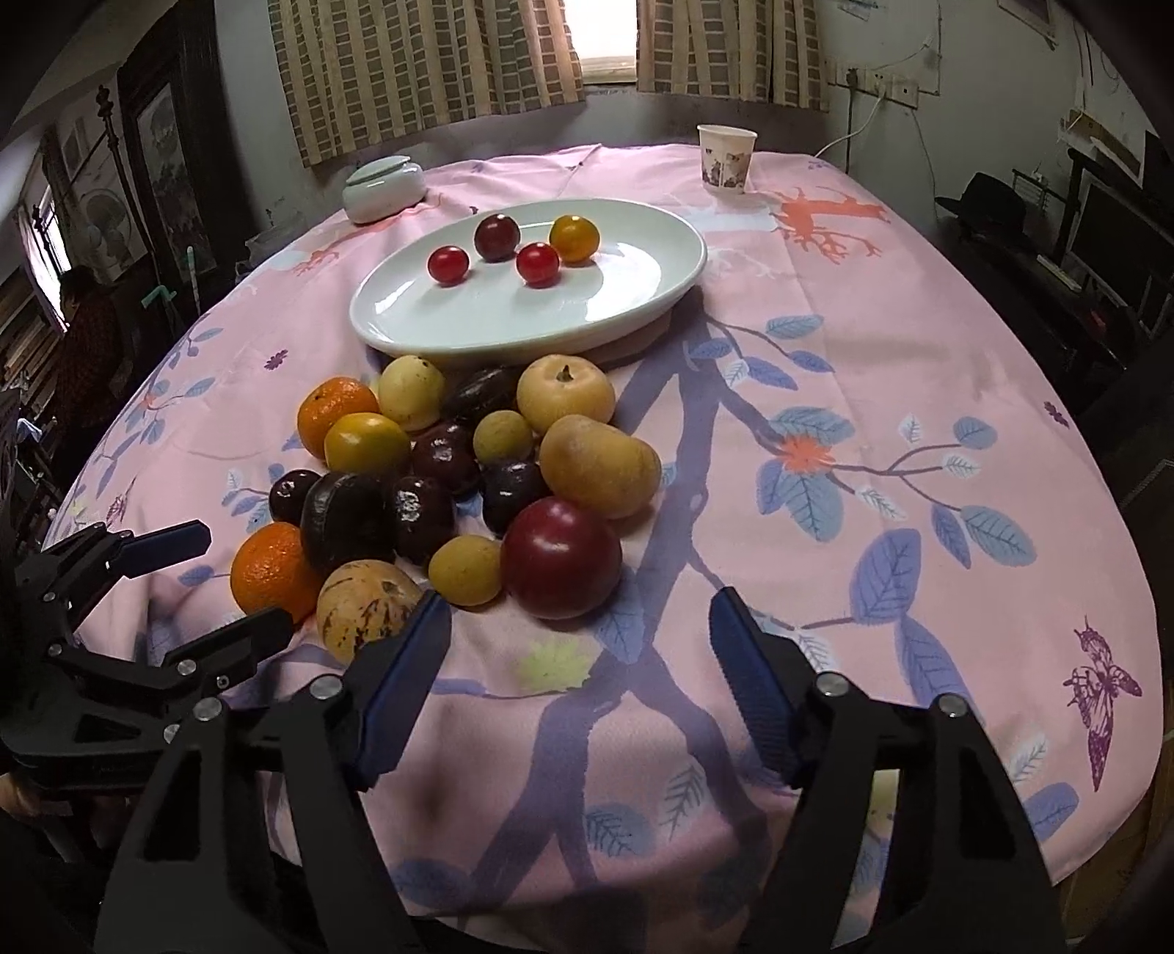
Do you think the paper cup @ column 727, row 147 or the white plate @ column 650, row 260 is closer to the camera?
white plate
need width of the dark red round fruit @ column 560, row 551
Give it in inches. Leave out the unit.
1.6
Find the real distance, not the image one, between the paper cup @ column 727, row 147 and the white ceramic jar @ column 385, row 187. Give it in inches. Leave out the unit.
19.0
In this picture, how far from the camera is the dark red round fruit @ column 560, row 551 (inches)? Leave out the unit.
5.4
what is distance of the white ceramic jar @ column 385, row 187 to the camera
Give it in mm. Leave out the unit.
525
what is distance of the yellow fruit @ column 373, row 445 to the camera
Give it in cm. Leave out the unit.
18.1
